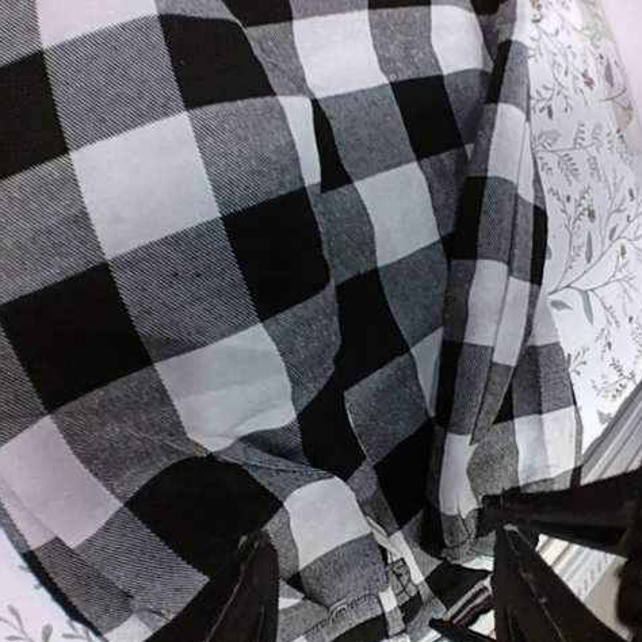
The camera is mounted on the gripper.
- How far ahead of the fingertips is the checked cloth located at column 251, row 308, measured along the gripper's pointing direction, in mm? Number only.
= 69
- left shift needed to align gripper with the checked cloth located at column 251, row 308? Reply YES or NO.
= YES.
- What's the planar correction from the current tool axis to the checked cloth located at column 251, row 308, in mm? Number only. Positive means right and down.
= (-43, -28)
